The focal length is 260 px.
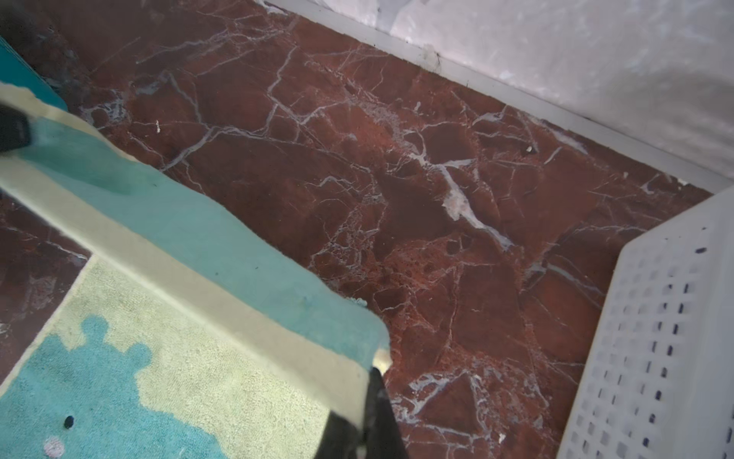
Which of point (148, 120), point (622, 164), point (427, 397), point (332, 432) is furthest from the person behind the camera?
point (148, 120)

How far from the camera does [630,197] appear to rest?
21.4cm

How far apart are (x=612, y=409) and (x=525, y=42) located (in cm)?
25.8

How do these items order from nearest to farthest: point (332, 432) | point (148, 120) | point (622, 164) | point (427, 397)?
point (332, 432)
point (427, 397)
point (622, 164)
point (148, 120)

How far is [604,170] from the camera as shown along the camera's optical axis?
0.716 ft

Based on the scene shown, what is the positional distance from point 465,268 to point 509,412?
101 mm

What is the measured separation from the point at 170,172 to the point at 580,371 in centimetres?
36.8

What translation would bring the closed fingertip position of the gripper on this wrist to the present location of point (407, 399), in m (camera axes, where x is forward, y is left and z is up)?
(0.100, -0.038, -0.068)

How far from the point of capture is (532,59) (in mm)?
229

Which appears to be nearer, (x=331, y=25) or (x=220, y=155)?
(x=220, y=155)

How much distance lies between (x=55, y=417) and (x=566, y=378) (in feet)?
1.272

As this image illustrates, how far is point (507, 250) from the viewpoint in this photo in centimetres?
21.0

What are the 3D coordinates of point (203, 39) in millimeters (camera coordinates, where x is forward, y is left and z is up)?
(256, 153, 177)

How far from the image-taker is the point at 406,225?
0.217 m

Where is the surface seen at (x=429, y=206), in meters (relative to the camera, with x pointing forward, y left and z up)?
(0.219, -0.060, 0.019)

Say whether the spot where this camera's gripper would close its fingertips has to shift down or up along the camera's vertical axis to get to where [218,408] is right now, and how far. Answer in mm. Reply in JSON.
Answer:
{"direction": "down", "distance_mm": 72}

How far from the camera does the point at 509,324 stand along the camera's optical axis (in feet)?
0.657

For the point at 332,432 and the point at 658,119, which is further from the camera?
the point at 658,119

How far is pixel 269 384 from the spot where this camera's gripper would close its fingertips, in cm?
12.9

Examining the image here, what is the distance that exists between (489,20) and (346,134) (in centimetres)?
14.9

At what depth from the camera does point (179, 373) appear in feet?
0.645

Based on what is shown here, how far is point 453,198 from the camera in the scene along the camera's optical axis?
21.9 cm

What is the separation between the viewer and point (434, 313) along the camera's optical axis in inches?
8.03

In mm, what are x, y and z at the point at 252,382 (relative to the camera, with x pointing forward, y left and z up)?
(192, 79, -105)

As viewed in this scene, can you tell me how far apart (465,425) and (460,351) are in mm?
48

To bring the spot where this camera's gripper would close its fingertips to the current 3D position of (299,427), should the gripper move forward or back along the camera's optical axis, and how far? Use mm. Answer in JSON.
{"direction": "forward", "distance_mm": 91}

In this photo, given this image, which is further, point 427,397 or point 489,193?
point 489,193
